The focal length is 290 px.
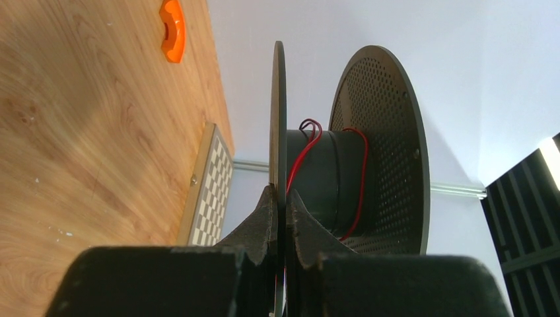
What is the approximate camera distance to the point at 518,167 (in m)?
2.334

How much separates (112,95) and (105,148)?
6.0 cm

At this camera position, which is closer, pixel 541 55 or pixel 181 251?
pixel 181 251

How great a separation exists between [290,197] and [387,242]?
6.9 centimetres

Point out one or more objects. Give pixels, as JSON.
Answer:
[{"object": "thin red wire", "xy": [300, 159]}]

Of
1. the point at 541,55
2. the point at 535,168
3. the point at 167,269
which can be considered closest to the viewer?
the point at 167,269

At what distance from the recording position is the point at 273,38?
63.0cm

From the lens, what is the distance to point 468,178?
1022mm

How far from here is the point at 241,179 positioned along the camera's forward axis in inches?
41.66

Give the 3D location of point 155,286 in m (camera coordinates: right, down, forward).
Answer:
(-0.015, 0.014, 0.032)

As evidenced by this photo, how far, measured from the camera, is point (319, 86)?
735 mm

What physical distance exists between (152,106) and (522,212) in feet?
9.146

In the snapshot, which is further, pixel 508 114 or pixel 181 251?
pixel 508 114

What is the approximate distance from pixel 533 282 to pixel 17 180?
285.8 cm

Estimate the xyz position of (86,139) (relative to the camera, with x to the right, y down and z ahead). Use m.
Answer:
(-0.200, -0.022, 0.284)

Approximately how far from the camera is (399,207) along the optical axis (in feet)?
0.484

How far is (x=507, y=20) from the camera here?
546mm

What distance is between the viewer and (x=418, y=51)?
2.041ft
